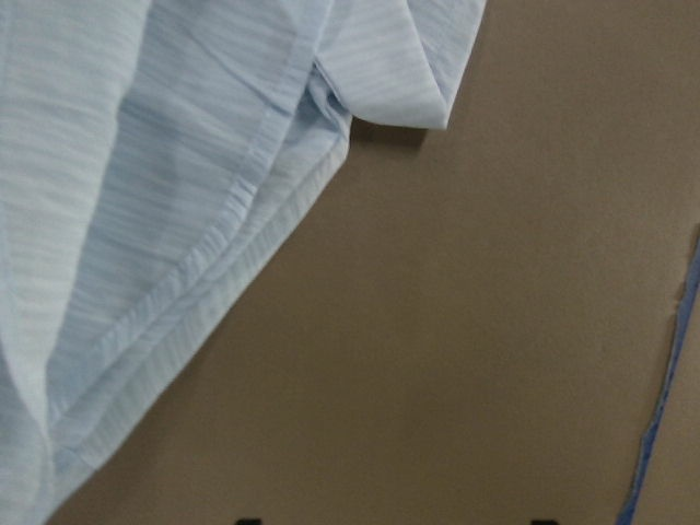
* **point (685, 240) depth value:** 26.4 centimeters.
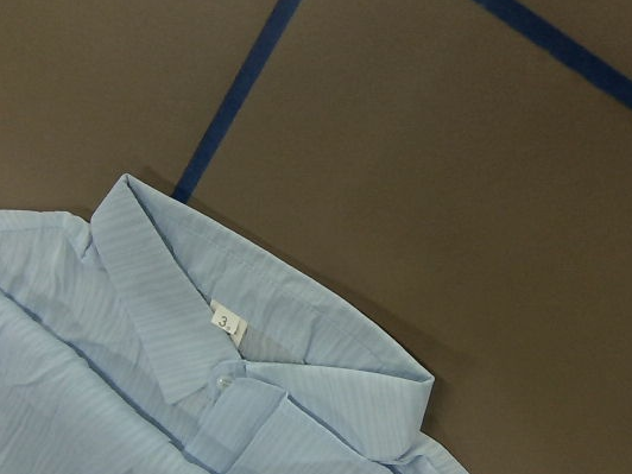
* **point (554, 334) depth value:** 25.4 centimeters.
